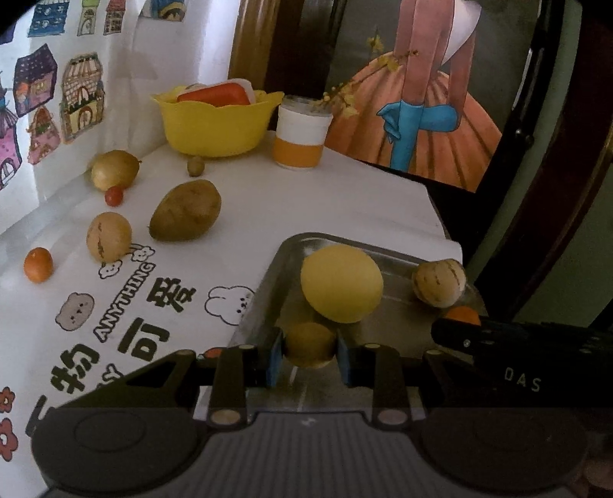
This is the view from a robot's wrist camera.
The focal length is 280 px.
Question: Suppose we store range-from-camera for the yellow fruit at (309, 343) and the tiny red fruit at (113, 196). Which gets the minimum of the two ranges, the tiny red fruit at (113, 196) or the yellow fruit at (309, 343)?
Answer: the yellow fruit

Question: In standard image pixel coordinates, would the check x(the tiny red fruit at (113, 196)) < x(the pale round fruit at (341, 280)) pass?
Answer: yes

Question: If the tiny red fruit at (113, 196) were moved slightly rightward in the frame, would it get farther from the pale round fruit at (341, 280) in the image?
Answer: no

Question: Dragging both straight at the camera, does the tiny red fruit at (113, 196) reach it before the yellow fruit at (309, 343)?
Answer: no

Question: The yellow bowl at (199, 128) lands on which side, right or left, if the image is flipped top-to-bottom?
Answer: left

